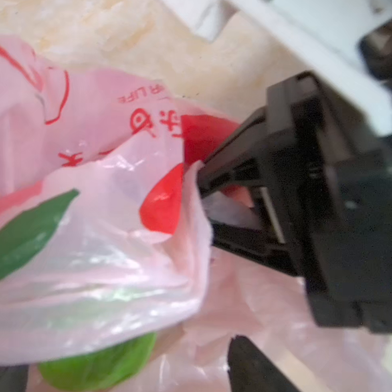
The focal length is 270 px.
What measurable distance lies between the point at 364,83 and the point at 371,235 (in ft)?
0.13

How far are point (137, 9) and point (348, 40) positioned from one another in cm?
27.3

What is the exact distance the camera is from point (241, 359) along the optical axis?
0.295ft

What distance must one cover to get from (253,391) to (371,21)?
10.9cm

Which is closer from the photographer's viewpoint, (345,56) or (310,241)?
(345,56)

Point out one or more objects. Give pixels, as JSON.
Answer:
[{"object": "apple", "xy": [102, 366]}]

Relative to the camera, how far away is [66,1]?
0.898 ft

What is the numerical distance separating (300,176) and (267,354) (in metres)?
0.14

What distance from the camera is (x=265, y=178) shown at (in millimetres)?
115

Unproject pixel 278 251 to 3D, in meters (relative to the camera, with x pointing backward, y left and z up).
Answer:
(-0.139, -0.036, -0.024)

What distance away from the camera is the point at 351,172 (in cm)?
8.4

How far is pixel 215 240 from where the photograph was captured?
0.15 metres

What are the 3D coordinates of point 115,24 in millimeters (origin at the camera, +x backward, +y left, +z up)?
(-280, 88, 174)

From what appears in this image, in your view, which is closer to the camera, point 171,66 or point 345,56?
point 345,56

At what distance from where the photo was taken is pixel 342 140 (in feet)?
0.32

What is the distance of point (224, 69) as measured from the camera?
297 millimetres

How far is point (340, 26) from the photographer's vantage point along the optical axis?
9.7 centimetres
